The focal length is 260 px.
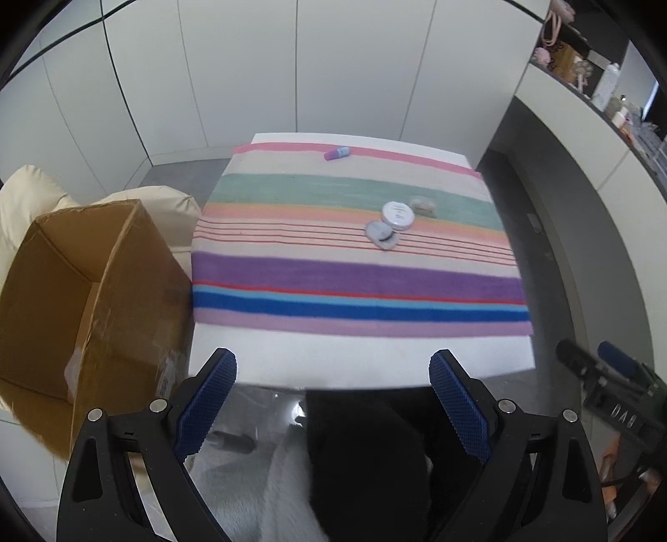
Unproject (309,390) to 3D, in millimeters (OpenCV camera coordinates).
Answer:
(-28, 137, 306)

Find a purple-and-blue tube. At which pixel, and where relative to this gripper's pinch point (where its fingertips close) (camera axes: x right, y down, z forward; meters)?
(337, 153), offset (0.012, -0.303, 0.356)

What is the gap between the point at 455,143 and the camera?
3.206ft

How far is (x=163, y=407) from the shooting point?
0.065m

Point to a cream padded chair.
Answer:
(26, 196)

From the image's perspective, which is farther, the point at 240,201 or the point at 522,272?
the point at 522,272

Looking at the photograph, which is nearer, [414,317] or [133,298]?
[133,298]

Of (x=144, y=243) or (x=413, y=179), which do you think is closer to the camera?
(x=144, y=243)

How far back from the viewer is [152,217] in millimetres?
362

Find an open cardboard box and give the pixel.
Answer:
[92,299]

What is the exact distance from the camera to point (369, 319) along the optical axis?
348 mm

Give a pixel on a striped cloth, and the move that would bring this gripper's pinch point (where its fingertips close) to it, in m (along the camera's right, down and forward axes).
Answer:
(354, 275), offset (0.034, -0.045, 0.246)

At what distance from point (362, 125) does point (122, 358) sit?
1.149m

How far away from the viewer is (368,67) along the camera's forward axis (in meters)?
0.714

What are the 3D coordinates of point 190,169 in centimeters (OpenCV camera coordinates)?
(-74.8, -60.3, 111.9)

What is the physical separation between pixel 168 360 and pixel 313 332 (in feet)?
0.655

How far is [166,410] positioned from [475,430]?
0.335 ft

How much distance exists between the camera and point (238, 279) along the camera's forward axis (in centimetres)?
36.0

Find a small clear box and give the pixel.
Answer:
(422, 205)

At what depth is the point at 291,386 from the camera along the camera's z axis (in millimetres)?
302

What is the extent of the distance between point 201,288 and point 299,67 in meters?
0.927

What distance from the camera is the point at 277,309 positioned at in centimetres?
34.4

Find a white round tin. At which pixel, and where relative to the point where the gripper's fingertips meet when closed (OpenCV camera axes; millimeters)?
(398,214), offset (113, -149, 284)
